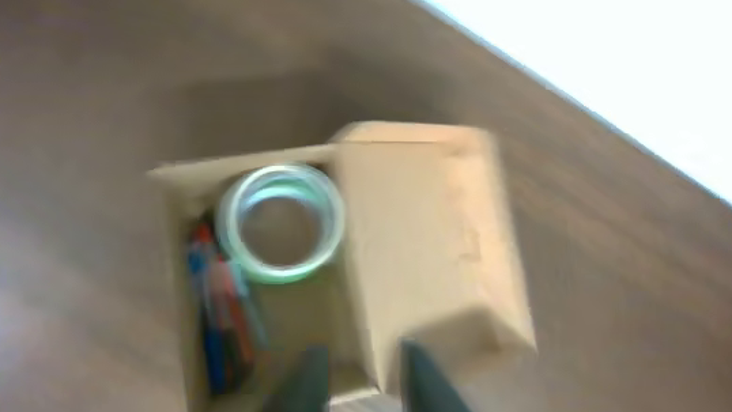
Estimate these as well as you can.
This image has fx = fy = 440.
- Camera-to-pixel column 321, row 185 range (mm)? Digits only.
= 332
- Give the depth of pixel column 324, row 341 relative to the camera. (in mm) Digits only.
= 413
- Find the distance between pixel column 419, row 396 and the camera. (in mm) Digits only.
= 81
